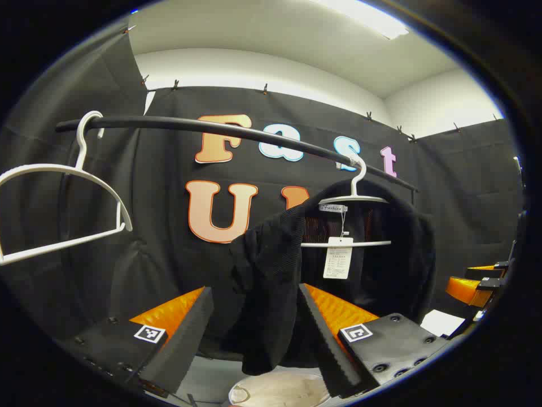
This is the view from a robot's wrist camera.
lens-to-jacket at <266, 282> distance (mm) = 279
lens-to-spot at <132, 241> distance (mm) = 652
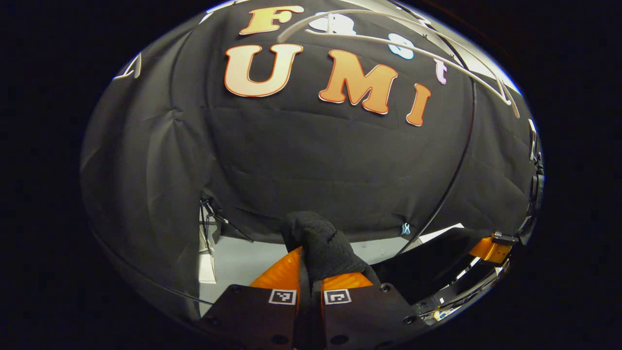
lens-to-small pale clip at <406, 228> distance (mm) = 1187
lens-to-pale floor at <242, 257> distance (mm) = 873
